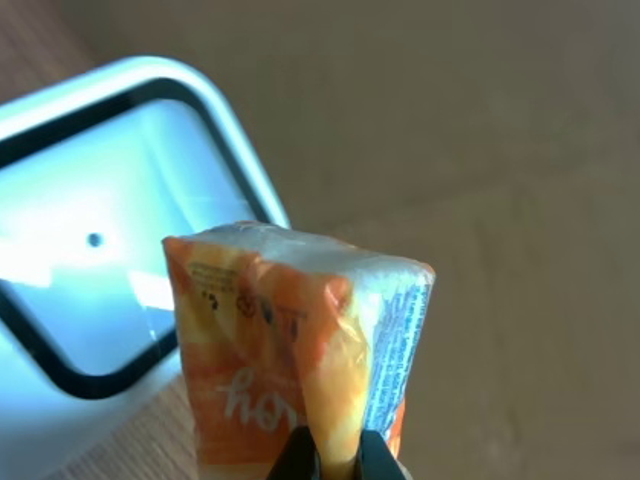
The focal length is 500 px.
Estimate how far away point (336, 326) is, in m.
0.078
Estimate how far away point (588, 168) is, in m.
0.177
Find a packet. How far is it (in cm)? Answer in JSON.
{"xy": [301, 306], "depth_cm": 8.0}
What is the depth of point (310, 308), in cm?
7.9
